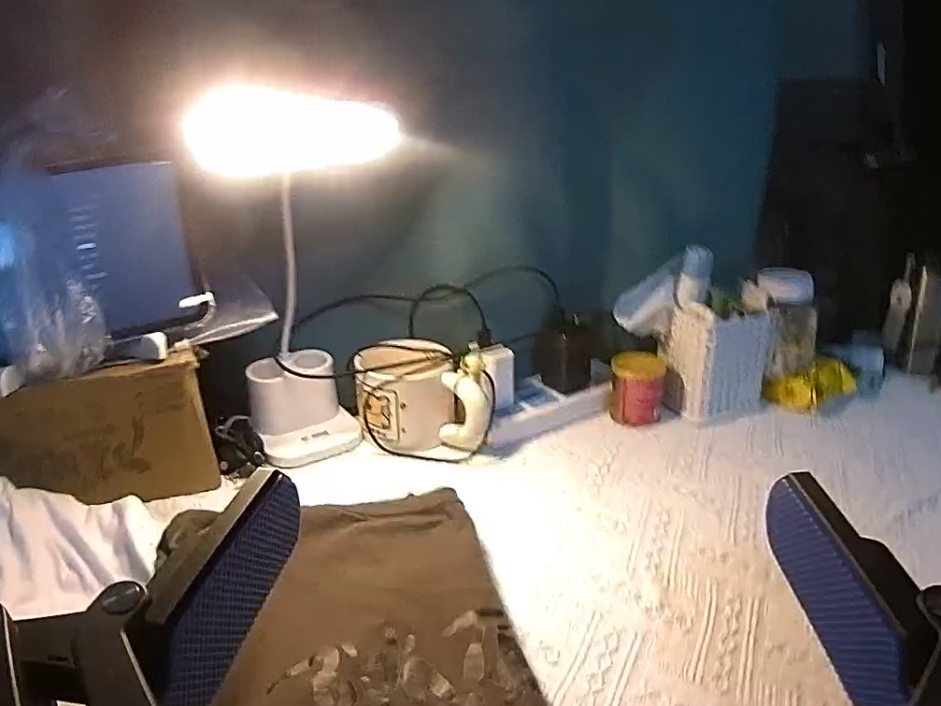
(1) Measuring in pixels up from the bottom edge of the photo, is the desk lamp seen at x=239, y=129 at a lesser height than the mug seen at x=410, y=382?
Solution: No
(2) If the arm picks up the mug seen at x=410, y=382 and sets it down on the desk lamp seen at x=239, y=129, is its sideways motion in the image rightward?
Solution: No
(3) To blur out the desk lamp seen at x=239, y=129 for privacy, which half of the image should I blur, left or right?
Solution: Left
(4) Would a small pan to the right move the white basket seen at x=717, y=357 closer to the edge of the picture?
Solution: No
(5) Suppose the image is rotated 180 degrees. Which of the desk lamp seen at x=239, y=129 or the mug seen at x=410, y=382 would end up nearer the bottom edge?
Solution: The desk lamp
